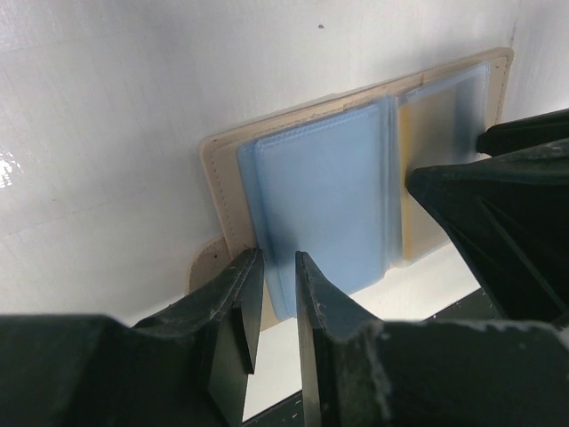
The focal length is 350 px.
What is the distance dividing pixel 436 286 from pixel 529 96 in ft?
0.428

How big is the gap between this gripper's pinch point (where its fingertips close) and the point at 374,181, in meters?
0.057

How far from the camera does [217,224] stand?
0.139 metres

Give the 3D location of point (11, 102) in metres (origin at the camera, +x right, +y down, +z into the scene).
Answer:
(-0.075, -0.031, 0.093)

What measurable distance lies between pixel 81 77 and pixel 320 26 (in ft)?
0.257

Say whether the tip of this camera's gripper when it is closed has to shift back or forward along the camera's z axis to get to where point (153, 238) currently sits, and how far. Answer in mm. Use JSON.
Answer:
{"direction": "back", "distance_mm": 19}

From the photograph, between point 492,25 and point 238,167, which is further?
point 492,25

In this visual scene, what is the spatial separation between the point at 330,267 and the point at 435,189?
2.44 inches

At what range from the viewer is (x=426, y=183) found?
160 mm

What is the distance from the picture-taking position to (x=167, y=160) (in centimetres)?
11.9

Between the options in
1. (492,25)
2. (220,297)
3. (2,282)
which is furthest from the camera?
(492,25)

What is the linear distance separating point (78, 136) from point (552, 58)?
0.227 metres

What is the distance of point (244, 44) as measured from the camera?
112 mm

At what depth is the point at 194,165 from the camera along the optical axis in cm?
12.4

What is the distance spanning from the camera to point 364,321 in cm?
7.5

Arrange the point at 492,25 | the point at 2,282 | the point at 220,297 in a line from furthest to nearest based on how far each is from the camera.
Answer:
the point at 492,25
the point at 2,282
the point at 220,297

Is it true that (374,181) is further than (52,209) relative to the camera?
Yes

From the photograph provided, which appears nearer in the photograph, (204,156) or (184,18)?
(184,18)

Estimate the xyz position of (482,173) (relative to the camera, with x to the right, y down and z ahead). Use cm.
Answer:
(7.4, -1.6, 13.2)

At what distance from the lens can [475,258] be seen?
0.468 feet

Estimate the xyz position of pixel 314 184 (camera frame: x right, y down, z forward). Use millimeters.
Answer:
(11, -14, 149)

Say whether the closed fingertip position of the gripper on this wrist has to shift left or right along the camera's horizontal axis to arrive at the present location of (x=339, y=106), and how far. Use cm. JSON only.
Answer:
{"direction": "right", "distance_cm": 2.5}

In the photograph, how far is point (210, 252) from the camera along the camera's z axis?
144mm

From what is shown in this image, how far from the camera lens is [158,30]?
0.327 ft

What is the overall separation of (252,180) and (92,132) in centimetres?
5.6

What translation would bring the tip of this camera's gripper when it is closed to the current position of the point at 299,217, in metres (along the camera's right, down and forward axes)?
(0.009, -0.016, 0.003)

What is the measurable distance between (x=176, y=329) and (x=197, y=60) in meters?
0.082
